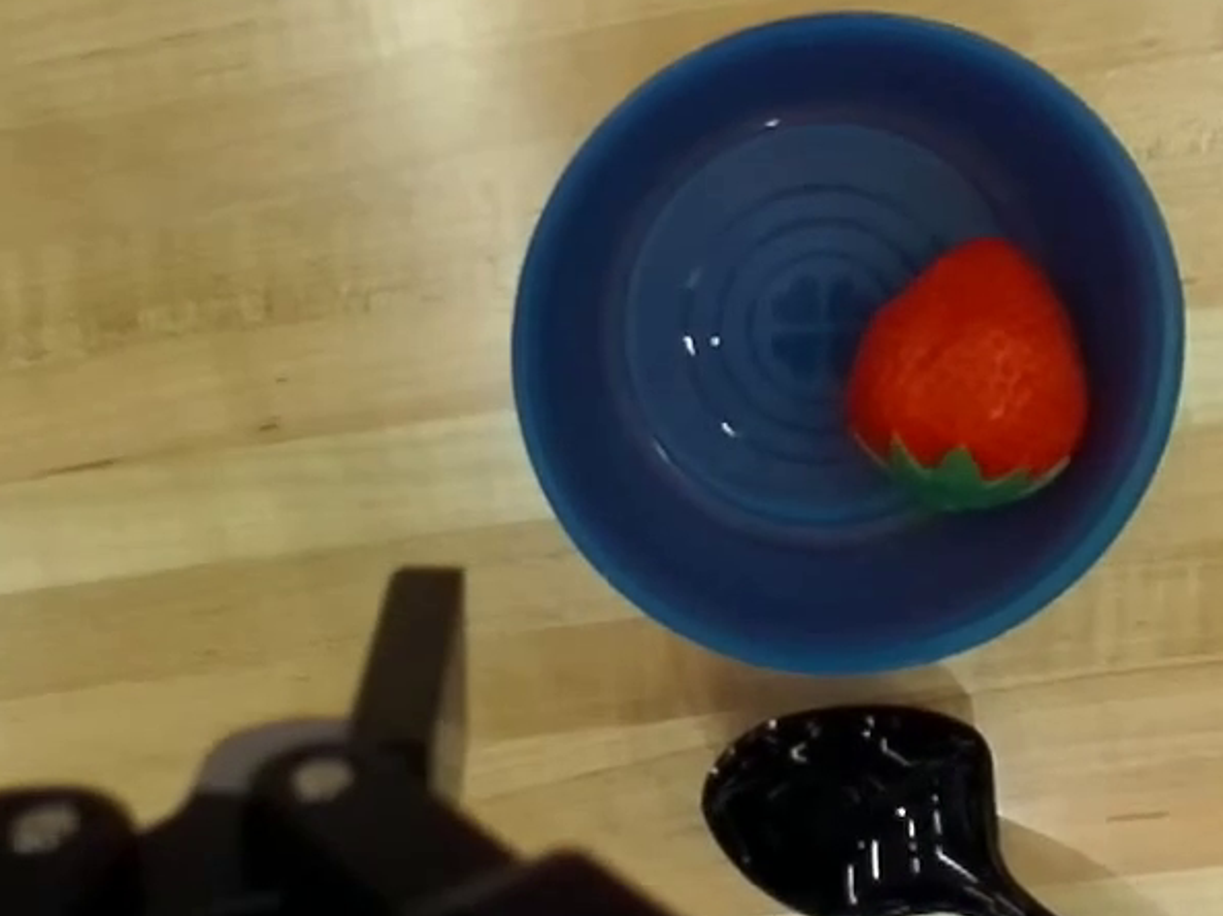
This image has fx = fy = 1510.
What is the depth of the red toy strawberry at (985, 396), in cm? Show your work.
Real span ≈ 4.3 cm
Edges: (898, 297), (1054, 476)
Span in pixels = sqrt((1054 - 898)^2 + (476 - 297)^2) = 237 px
Distance from the camera = focal length * real span / span in pixels = 1510 * 4.3 / 237 = 27.4 cm
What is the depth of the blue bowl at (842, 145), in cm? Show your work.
Real span ≈ 11.6 cm
Edges: (847, 15), (847, 671)
Span in pixels = 671 - 15 = 656 px
Distance from the camera = focal length * real span / span in pixels = 1510 * 11.6 / 656 = 26.7 cm
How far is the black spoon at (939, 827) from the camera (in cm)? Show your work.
Real span ≈ 4.5 cm
Edges: (916, 914), (967, 726)
Span in pixels = sqrt((967 - 916)^2 + (914 - 726)^2) = 195 px
Distance from the camera = focal length * real span / span in pixels = 1510 * 4.5 / 195 = 34.8 cm
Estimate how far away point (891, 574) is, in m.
0.29
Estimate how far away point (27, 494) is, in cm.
35.0
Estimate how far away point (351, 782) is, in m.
0.11
